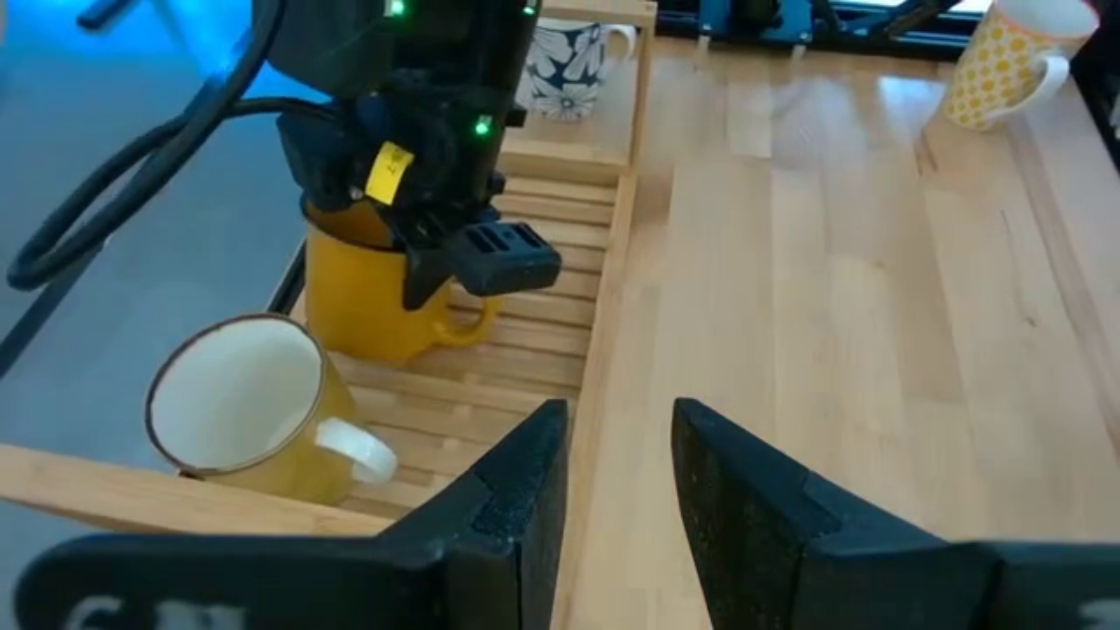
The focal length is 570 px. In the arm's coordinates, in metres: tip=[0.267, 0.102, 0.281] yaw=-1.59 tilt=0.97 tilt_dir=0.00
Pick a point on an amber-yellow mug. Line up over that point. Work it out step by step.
Amber-yellow mug: at (251, 401)
Spot straight below the gripper: (595, 628)
Offset right in the image ≈ -0.185 m
Offset up in the image ≈ 0.092 m
Image right, in the arm's axes = (cos(yaw), sin(yaw)) = (cos(-1.59), sin(-1.59)) = (-0.019, -1.000)
Image up, in the arm's axes = (-sin(yaw), cos(yaw)) = (1.000, -0.019)
Move = offset right × image right + offset up × image up = -0.185 × (-0.019, -1.000) + 0.092 × (1.000, -0.019) = (0.096, 0.183) m
Target = tip + move = (0.267, 0.102) + (0.096, 0.183) = (0.363, 0.285) m
Distance to move = √(0.096² + 0.183²) = 0.207 m
Lined up before the move (within 0.02 m)? 0.207 ≥ 0.02, so no
